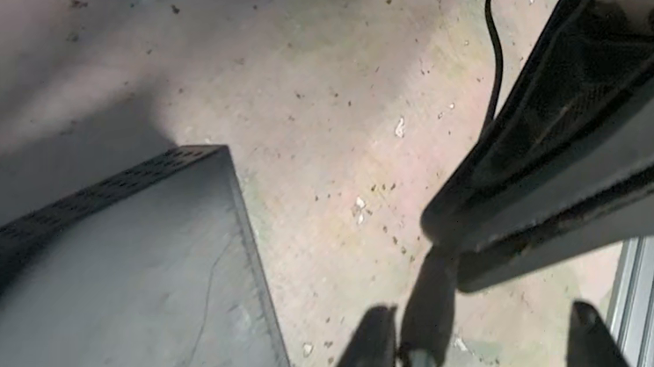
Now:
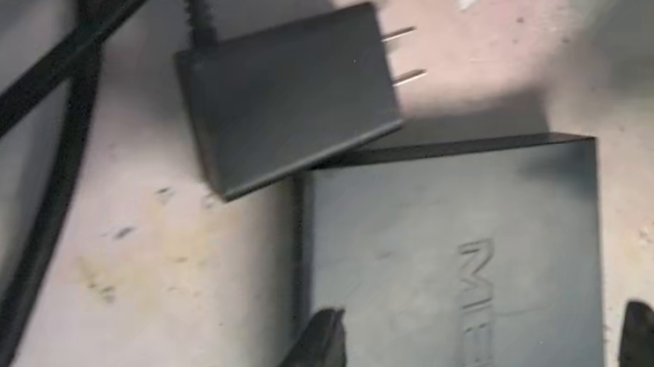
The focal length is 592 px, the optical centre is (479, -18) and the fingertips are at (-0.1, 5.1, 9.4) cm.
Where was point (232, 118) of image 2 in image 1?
out of view
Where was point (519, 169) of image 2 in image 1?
[91, 247]
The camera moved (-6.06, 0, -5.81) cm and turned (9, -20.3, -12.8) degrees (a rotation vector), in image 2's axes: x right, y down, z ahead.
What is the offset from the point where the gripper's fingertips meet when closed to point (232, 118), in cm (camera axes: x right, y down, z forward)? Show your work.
Same point in image 1: out of view, so can't triangulate
Estimated depth: about 14.3 cm
Right of the camera: about -5.9 cm
Down from the camera: about 3.0 cm
Offset = (right, down, depth) - fingertips = (-5.9, 3.0, 14.3) - (-0.1, 5.1, 9.4) = (-5.8, -2.1, 4.9) cm
Would the fingertips close on that exact spot? no
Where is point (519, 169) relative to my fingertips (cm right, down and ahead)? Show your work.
Same point in image 1: (91, 247)
Lens distortion: small
Without the rotation = (91, 247) rotated by (-9, 20.3, 12.8) degrees = (275, 247)
Shift in x = 275 - 519 = -244 px
Pixels from centre = 275 - 479 = -204 px
Depth = (focal length * move right - pixels from centre * move ahead) / shift = (592 * (-6.06) - (-204) * (-5.81)) / (-244) = (-3587.52 - 1185.24) / (-244) = -4772.76 / (-244) = 19.6 cm
Right of the camera: about 1.4 cm
Down from the camera: about 5.8 cm
Offset = (right, down, depth) - fingertips = (1.4, 5.8, 19.6) - (-0.1, 5.1, 9.4) = (1.5, 0.7, 10.2) cm
Would the fingertips close on that exact spot? no
